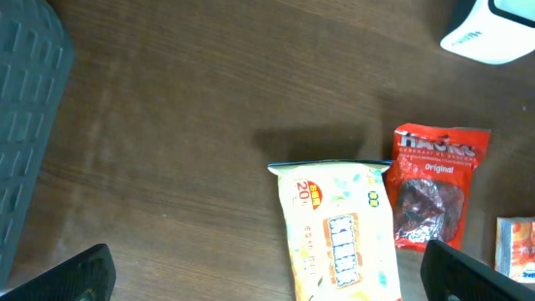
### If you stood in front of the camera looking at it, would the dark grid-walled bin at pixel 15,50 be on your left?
no

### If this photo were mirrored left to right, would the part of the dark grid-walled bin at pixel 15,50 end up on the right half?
yes

